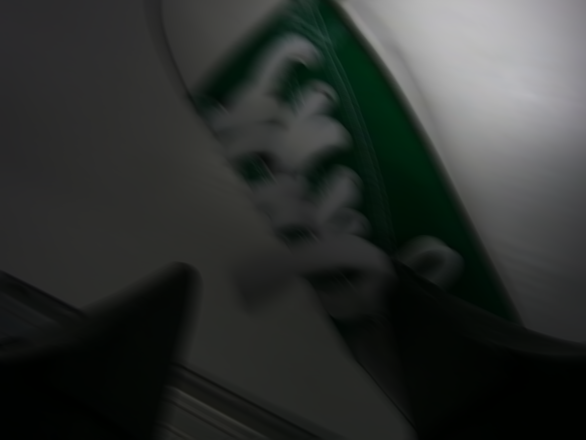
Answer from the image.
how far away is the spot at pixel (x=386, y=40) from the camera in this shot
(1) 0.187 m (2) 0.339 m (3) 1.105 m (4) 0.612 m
(1)
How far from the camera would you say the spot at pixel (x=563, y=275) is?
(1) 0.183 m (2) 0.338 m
(1)
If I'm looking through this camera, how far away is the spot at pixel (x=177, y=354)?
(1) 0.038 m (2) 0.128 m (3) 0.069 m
(2)
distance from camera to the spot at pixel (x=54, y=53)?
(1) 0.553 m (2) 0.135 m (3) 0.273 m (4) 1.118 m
(3)
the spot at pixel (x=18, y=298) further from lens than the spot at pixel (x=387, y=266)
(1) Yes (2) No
(1)
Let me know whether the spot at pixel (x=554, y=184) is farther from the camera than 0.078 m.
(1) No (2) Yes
(2)
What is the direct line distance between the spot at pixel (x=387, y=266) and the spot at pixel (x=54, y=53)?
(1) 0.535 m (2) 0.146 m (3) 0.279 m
(3)
